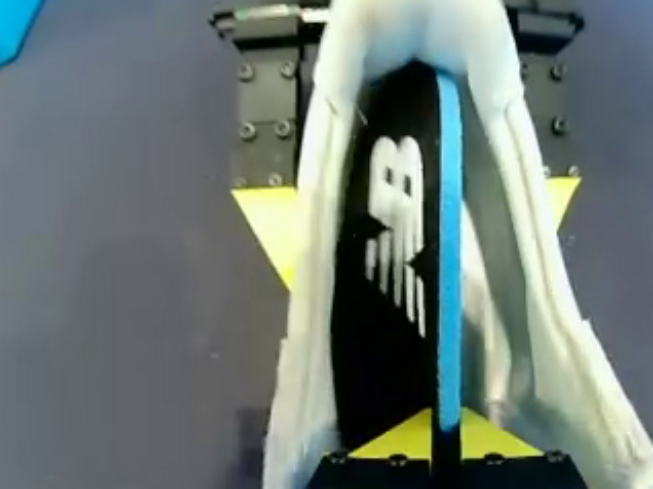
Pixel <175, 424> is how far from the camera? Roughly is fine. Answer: 181 mm
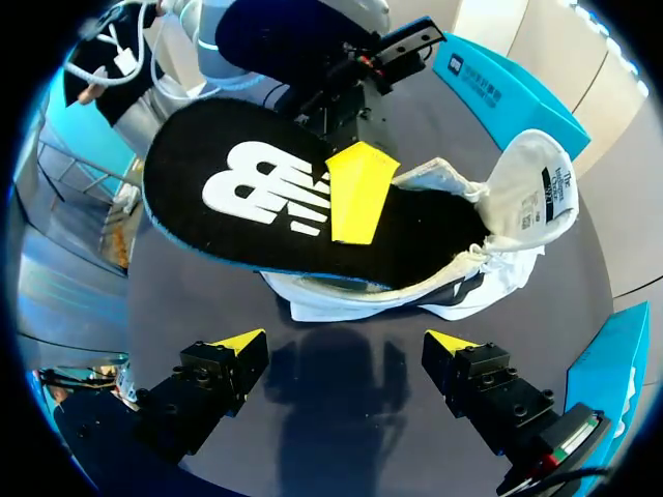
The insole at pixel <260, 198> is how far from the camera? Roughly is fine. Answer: 65 mm
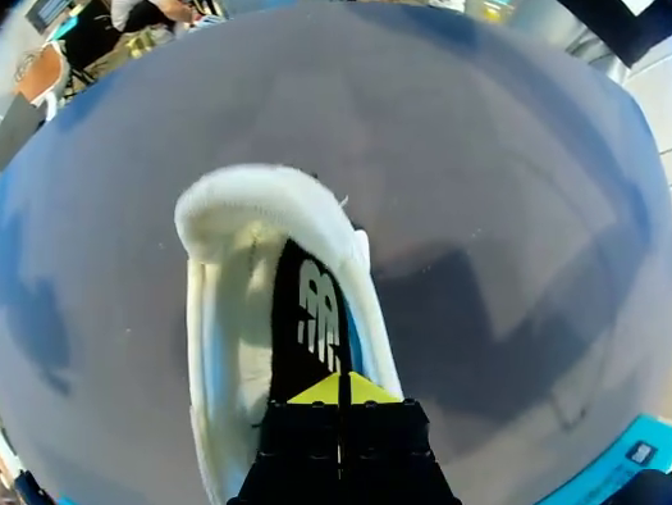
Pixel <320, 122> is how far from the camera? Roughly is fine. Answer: 188 mm
